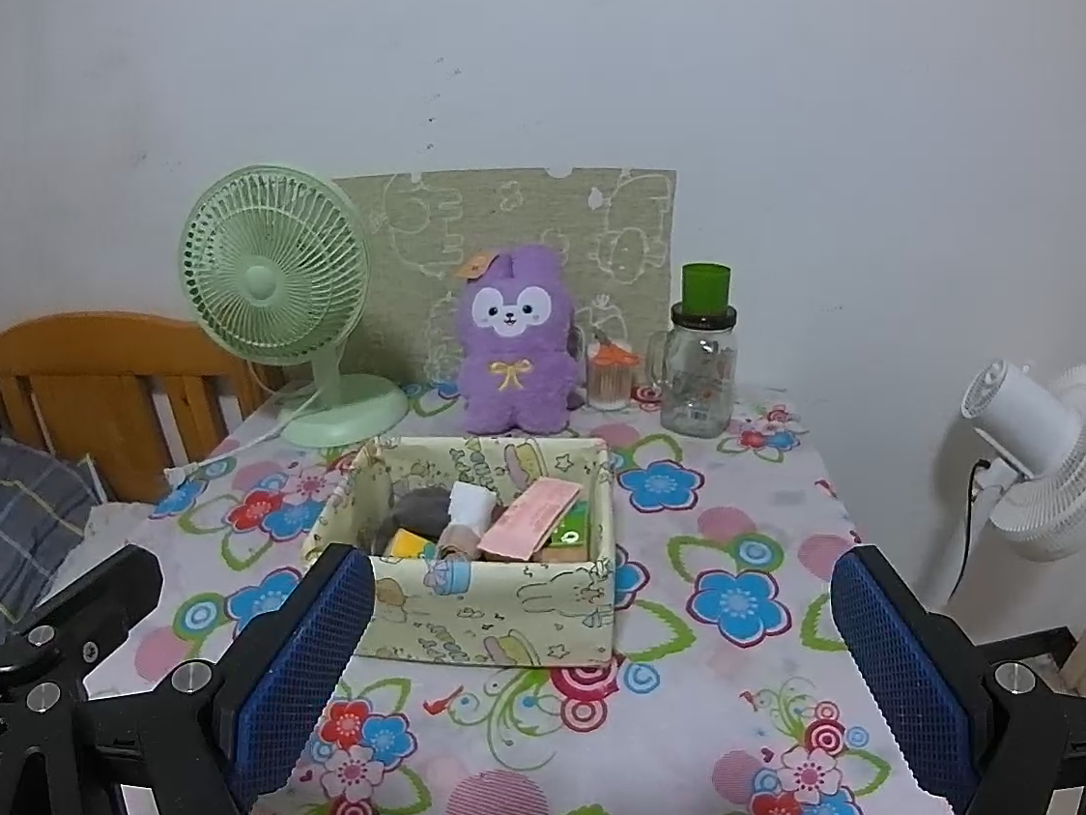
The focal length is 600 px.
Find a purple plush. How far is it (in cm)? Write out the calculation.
Pixel: (517, 375)
Edge pixels: (459, 340), (567, 338)
Size in pixels = sqrt((567 - 459)^2 + (340 - 338)^2) = 108 px
True size: about 12.6 cm
Distance = focal length * true size / size in pixels = 600 * 12.6 / 108 = 70.0 cm
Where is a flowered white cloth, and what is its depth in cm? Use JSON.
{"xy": [710, 803], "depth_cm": 27.3}
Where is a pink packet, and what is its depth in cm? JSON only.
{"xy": [544, 502], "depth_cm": 42.7}
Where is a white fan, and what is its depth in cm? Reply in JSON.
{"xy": [1075, 441], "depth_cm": 57.8}
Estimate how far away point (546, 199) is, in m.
0.702
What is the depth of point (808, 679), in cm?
35.5
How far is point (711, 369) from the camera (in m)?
0.634
